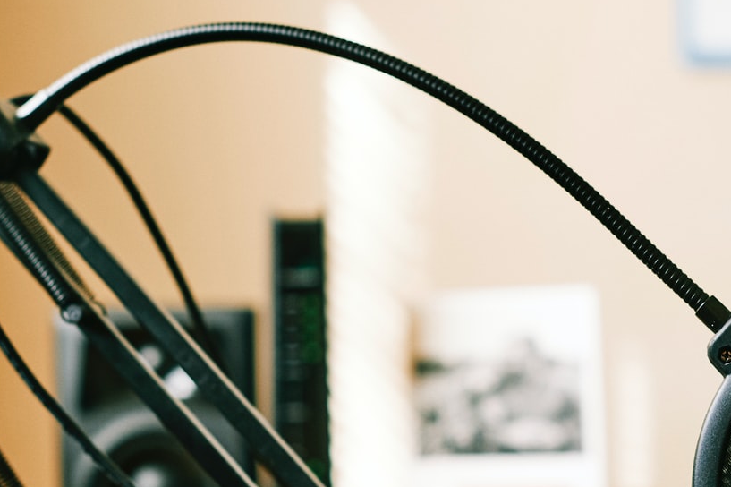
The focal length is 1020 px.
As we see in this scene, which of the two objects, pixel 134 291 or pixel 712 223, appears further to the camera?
pixel 712 223

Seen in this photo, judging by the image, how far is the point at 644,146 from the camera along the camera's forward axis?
4.02 feet

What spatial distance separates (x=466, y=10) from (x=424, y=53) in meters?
0.07

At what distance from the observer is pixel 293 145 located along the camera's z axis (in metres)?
1.26

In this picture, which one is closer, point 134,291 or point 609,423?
point 134,291

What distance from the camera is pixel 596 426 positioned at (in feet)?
3.79

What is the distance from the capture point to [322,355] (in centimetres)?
98

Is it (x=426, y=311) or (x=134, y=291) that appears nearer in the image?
(x=134, y=291)

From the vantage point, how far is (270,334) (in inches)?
40.2

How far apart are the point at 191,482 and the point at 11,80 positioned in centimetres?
57

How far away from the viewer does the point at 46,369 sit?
48.8 inches

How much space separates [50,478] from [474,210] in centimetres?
60

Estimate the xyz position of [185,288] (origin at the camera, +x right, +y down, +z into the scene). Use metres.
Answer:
(-0.11, 0.03, 0.63)

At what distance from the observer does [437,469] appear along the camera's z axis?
1.17m

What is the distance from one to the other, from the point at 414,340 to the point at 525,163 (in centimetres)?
25

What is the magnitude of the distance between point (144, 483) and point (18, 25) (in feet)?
1.98

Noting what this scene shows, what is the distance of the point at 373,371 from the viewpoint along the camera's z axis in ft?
3.99

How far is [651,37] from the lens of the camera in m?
1.24

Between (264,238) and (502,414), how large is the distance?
1.16 feet

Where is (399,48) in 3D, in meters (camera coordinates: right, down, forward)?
(0.04, -0.23, 1.25)

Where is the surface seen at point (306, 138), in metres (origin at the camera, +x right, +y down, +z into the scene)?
(-0.07, -0.12, 1.26)
